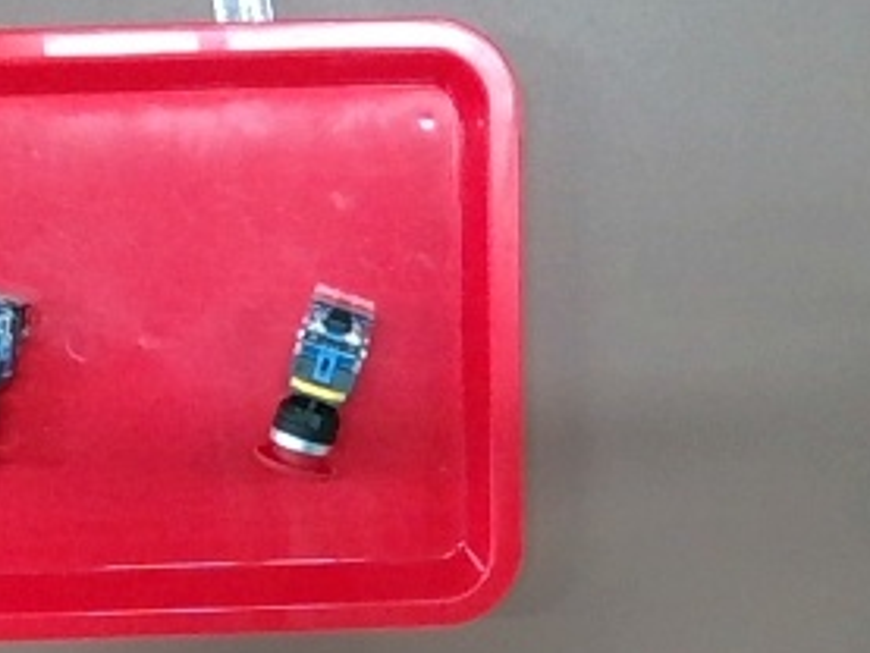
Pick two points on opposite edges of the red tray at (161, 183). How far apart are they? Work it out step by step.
Real size ≈ 26.0 cm
Edge pixels: (115, 30), (131, 633)
Size in the image = √((131 - 115)² + (633 - 30)²) = 603 px
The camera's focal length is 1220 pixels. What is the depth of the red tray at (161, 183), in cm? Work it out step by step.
Distance = focal length × real size / size in the image = 1220 × 26.0 / 603 = 52.6 cm
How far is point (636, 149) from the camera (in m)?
0.536
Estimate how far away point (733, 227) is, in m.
0.547
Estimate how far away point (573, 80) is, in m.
0.527
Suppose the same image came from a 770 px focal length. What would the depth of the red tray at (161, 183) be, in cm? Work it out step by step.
Distance = focal length × real size / size in the image = 770 × 26.0 / 603 = 33.2 cm
